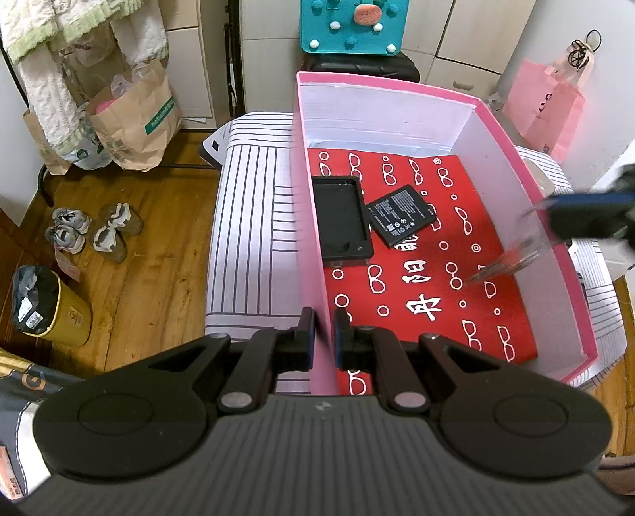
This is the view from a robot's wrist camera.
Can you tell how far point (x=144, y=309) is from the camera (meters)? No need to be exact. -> 0.84 m.
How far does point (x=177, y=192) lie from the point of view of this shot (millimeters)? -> 1070 mm.
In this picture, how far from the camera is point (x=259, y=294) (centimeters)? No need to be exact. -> 25 cm.
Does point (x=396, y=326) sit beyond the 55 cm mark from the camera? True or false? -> False.
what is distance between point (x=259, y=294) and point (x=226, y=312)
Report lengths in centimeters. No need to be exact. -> 3 cm.
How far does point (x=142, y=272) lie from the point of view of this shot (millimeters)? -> 899 mm.
